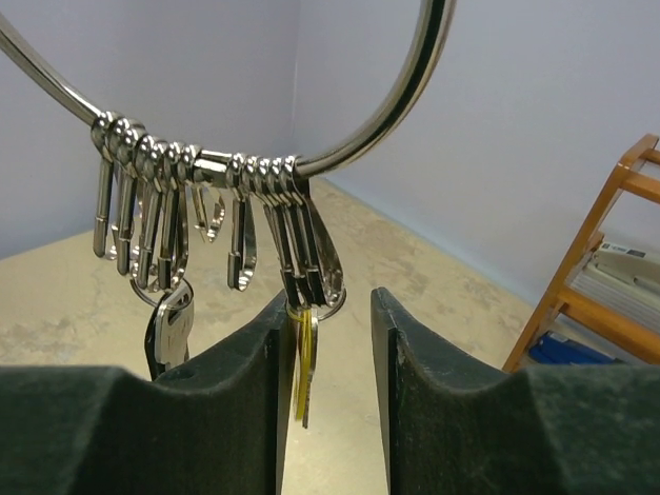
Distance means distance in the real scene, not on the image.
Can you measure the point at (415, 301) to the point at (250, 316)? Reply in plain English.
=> Roughly 246 mm.
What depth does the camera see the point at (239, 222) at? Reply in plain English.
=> Around 106 mm.
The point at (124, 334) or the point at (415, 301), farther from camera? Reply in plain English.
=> I think the point at (415, 301).
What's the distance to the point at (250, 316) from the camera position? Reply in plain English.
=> Its depth is about 574 mm.
